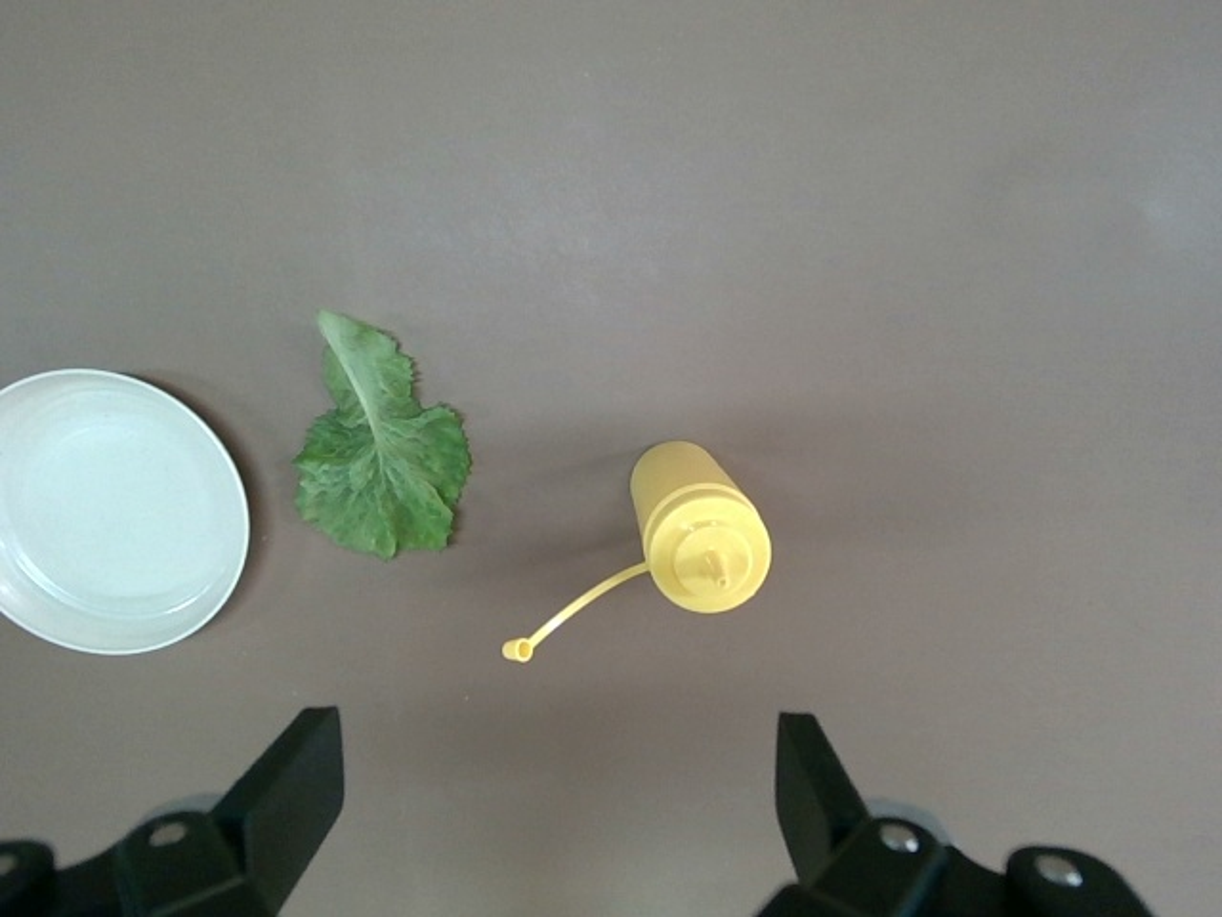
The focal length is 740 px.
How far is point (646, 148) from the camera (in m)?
0.486
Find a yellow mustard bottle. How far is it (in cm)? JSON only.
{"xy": [703, 526], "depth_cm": 36.0}
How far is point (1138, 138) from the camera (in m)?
0.496
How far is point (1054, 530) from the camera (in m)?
0.548
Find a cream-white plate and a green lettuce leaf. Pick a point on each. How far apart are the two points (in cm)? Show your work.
Cream-white plate: at (113, 507), depth ≈ 51.4 cm
Green lettuce leaf: at (382, 447), depth ≈ 49.7 cm
Difference in the image plane ≈ 20.1 cm
Depth difference = 51.4 - 49.7 = 1.7 cm
Distance = sqrt(difference in the image plane^2 + depth difference^2) = sqrt(20.1^2 + 1.7^2) = 20.2 cm
